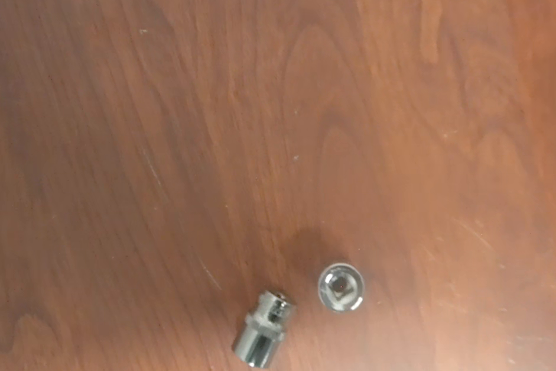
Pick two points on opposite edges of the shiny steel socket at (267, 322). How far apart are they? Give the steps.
Actual size ≈ 2.7 cm
Edge pixels: (248, 364), (280, 294)
Size in pixels = √((280 - 248)² + (364 - 294)²) = 77 px
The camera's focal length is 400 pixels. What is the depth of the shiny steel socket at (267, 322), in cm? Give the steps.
Depth = focal length × actual size / size in pixels = 400 × 2.7 / 77 = 14.0 cm
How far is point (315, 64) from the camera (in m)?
0.158
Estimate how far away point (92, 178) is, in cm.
15.5
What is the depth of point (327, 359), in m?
0.163
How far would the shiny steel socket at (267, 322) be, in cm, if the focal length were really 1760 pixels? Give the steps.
Depth = focal length × actual size / size in pixels = 1760 × 2.7 / 77 = 61.7 cm
